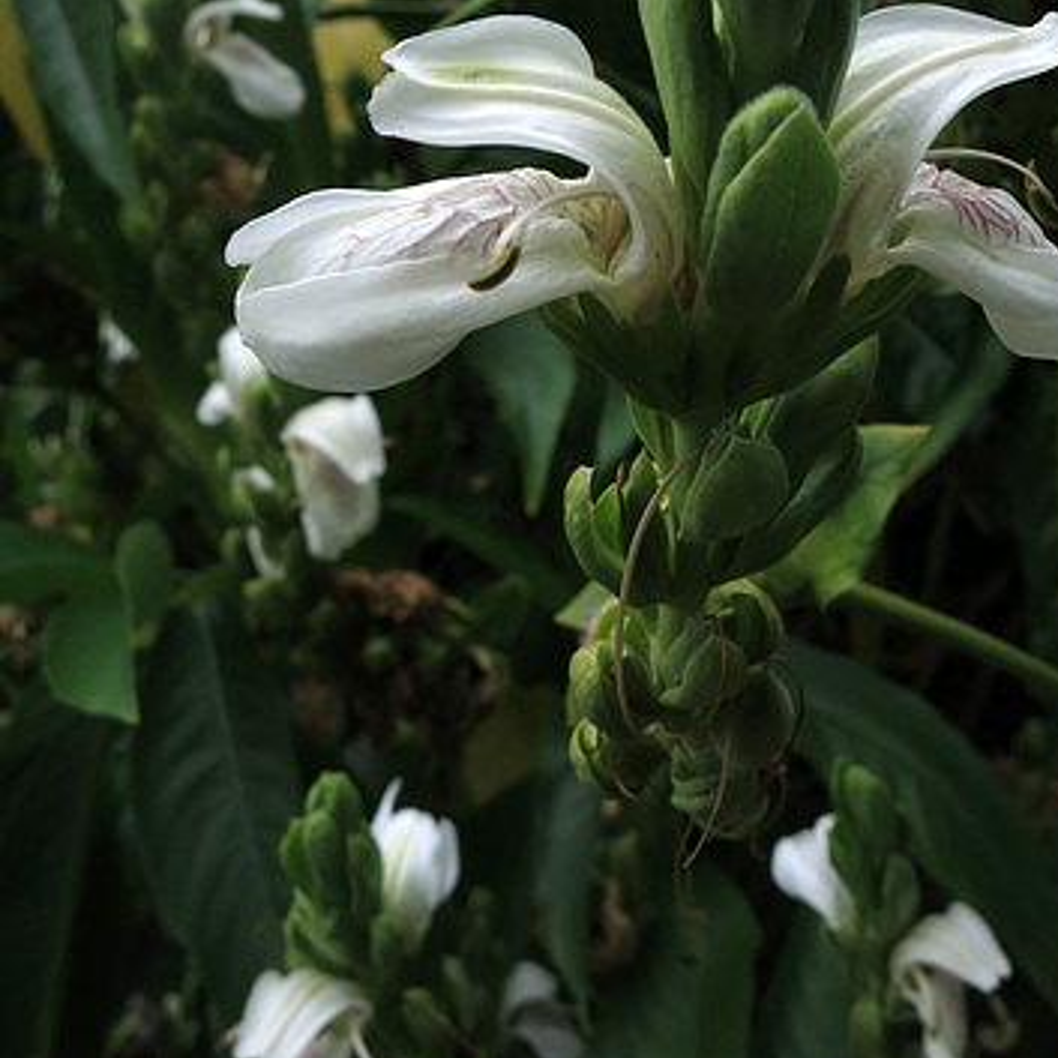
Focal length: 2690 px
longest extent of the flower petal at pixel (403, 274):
2 cm
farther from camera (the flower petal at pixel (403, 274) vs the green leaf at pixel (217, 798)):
the green leaf
